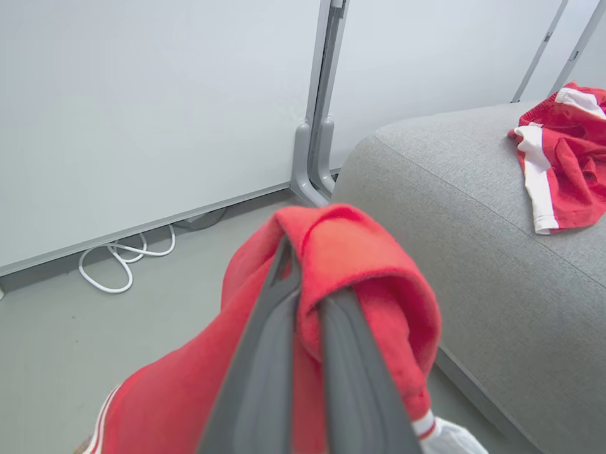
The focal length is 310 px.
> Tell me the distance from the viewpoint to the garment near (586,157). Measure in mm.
about 378 millimeters
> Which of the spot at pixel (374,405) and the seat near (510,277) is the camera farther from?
the seat near (510,277)
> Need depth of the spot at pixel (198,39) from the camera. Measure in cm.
about 50 centimeters
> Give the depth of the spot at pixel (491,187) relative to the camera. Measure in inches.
about 15 inches
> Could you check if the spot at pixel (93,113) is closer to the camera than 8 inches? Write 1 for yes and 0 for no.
0
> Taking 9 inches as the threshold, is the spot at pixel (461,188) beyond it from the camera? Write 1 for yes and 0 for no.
1
